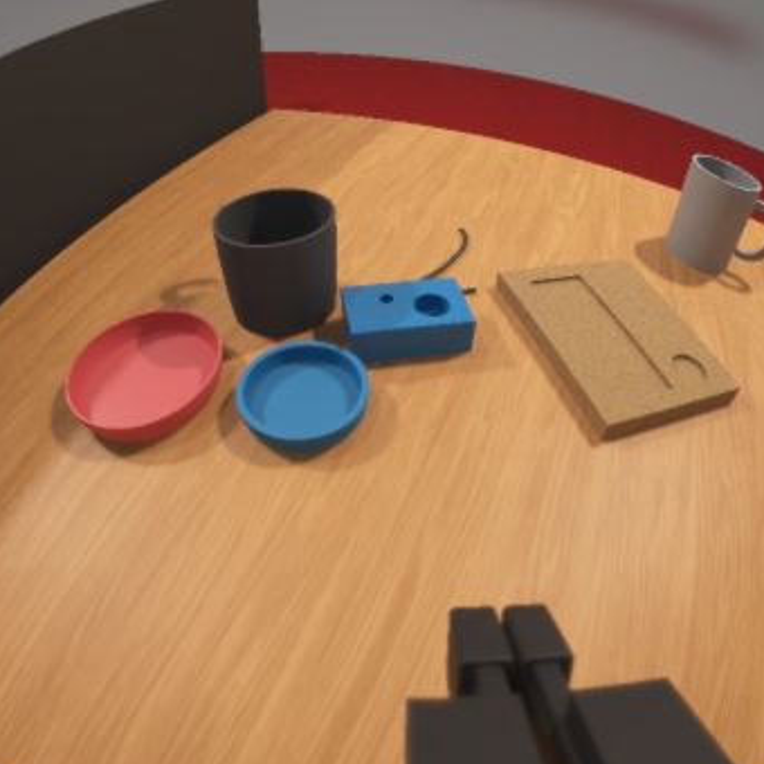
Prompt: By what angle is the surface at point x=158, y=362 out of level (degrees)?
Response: 0 deg

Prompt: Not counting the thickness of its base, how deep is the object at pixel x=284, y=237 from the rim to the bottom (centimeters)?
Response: 7.1cm

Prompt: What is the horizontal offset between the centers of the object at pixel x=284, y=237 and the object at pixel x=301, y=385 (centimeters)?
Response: 9.9cm

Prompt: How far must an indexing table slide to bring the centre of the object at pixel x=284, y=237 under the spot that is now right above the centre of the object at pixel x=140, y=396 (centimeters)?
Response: 11.3cm

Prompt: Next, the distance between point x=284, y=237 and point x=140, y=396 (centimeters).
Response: 15.5cm

